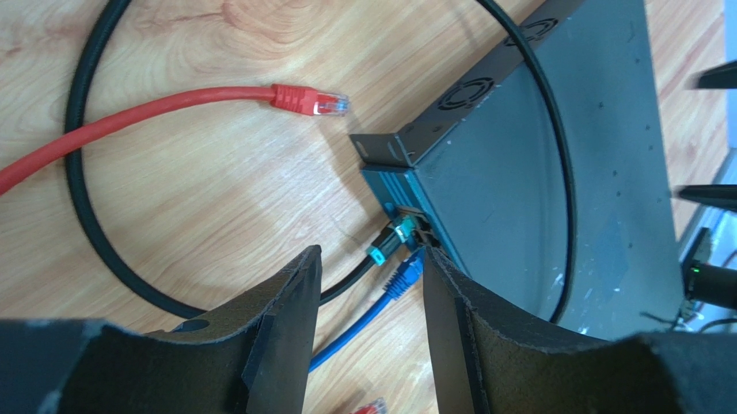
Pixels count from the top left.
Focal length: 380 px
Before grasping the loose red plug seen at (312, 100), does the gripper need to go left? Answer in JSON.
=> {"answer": true}
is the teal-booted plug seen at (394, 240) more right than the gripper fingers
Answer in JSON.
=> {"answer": true}
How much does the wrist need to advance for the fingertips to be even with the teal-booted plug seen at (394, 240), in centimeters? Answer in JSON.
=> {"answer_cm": 4.7}
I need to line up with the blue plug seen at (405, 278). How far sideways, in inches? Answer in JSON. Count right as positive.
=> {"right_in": 0.8}
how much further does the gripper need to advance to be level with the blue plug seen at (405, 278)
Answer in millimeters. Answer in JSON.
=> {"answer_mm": 36}
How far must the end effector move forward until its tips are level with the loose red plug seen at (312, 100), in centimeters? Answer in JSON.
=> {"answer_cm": 8.0}
